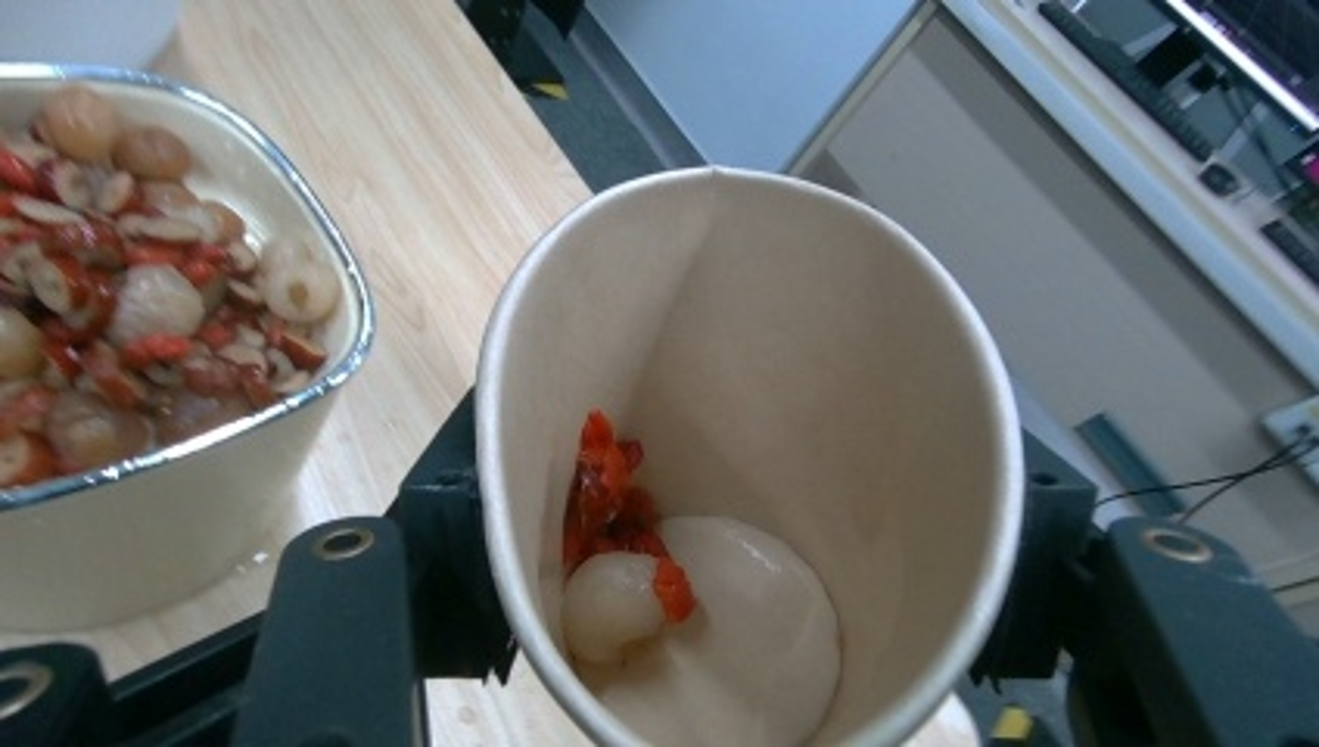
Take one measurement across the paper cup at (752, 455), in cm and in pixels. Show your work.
Physical size ≈ 5.7 cm
Endpoints: (480, 455), (1018, 455)
Apparent size = 1018 - 480 = 538 px
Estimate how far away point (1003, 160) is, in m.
1.244
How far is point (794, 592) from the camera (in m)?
0.125
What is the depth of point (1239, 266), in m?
1.022
